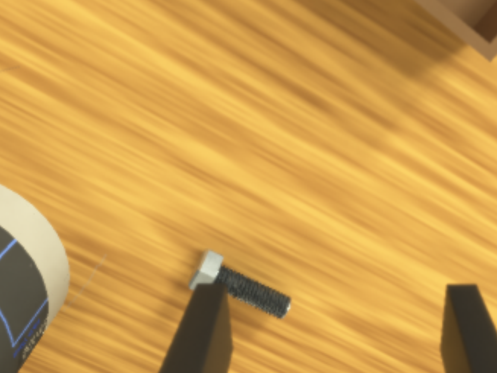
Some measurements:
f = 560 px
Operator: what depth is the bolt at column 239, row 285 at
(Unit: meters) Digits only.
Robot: 0.175
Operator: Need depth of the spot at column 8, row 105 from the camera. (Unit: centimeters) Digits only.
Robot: 16.7
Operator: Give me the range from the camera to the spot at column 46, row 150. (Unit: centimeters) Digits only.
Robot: 17.2
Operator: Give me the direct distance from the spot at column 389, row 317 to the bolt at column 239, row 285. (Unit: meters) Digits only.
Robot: 0.052
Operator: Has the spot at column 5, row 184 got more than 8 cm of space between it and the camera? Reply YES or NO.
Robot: YES
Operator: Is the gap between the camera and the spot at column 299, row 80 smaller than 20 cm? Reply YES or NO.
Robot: YES
